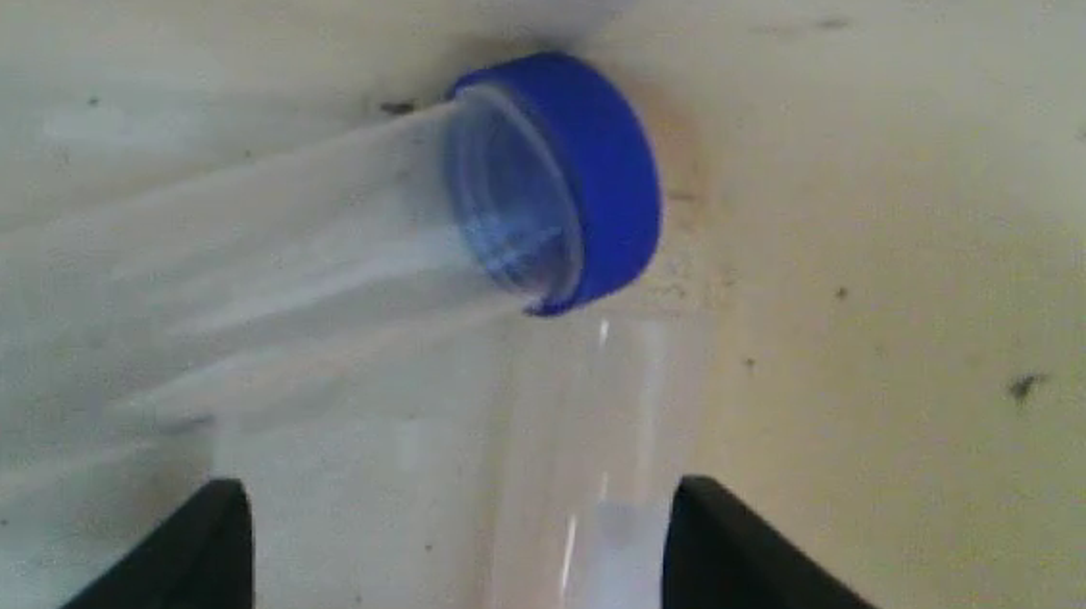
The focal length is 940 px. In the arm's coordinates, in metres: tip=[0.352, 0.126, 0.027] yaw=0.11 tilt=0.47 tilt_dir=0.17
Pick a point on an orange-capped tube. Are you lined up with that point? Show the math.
Orange-capped tube: at (596, 521)
Spot straight below the gripper: (375, 444)
Error right in the picture ≈ 0.041 m
Error up in the picture ≈ -0.024 m
Picture right, in the arm's axes = (cos(yaw), sin(yaw)) = (cos(0.11), sin(0.11)) = (0.994, 0.110)
Picture up, in the arm's axes = (-sin(yaw), cos(yaw)) = (-0.110, 0.994)
Move = error right × picture right + error up × picture up = 0.041 × (0.994, 0.110) + (-0.024) × (-0.110, 0.994) = (0.043, -0.019) m
Target = tip + move = (0.352, 0.126) + (0.043, -0.019) = (0.395, 0.107) m
Distance to move = √(0.043² + (-0.019)²) = 0.047 m
Lined up (within 0.02 m)? 0.047 ≥ 0.02, so no
